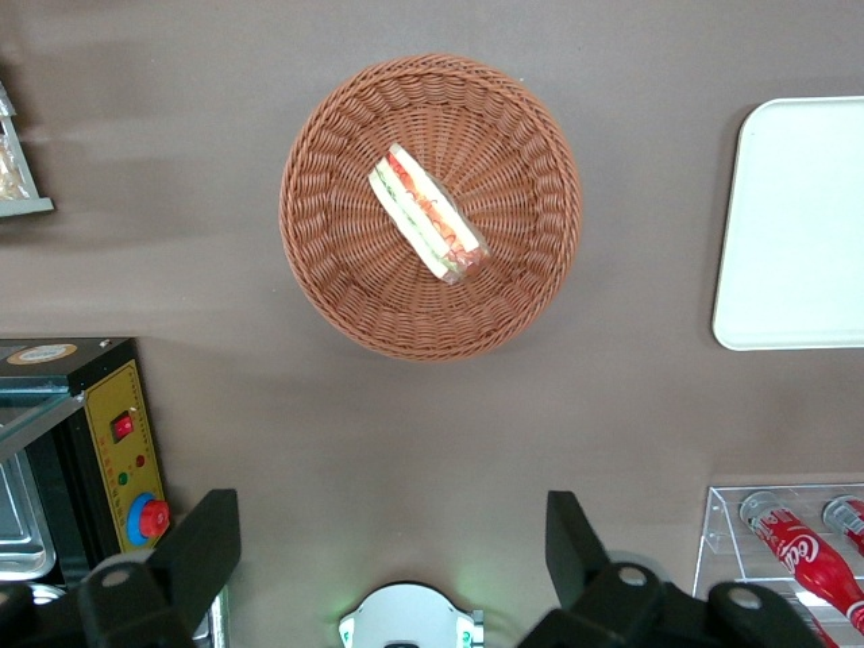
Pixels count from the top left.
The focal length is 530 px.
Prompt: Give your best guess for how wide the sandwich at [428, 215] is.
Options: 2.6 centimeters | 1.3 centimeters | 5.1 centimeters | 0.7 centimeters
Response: 5.1 centimeters

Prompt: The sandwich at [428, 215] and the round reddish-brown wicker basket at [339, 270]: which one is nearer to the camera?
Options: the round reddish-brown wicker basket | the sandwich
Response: the sandwich

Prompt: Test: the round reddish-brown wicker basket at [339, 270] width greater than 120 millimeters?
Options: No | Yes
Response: Yes

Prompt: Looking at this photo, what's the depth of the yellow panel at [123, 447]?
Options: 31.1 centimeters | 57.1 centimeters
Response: 57.1 centimeters

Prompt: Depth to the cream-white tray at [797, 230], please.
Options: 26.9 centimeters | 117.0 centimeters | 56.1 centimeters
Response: 56.1 centimeters

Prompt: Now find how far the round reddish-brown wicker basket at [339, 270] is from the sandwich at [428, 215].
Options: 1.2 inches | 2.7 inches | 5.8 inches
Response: 5.8 inches

